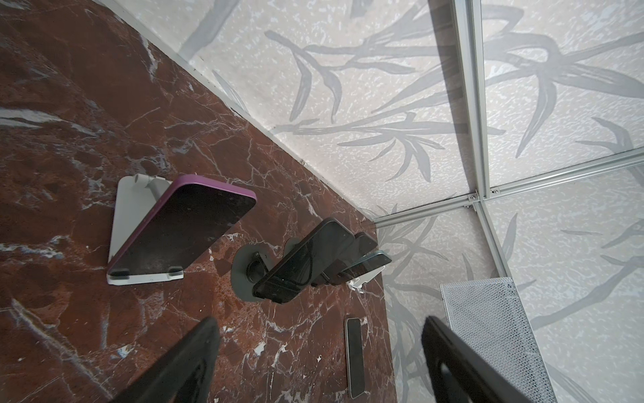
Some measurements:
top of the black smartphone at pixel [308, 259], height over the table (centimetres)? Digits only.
16.2

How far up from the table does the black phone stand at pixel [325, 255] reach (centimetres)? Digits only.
16.2

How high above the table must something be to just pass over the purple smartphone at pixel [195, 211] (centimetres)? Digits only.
15.5

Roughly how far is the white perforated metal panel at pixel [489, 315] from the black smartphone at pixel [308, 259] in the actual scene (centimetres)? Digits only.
62.0

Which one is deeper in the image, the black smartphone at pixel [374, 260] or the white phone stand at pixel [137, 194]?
black smartphone

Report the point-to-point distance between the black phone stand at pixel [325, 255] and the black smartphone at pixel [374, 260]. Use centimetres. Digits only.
17.8

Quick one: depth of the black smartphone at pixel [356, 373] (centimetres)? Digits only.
52.1

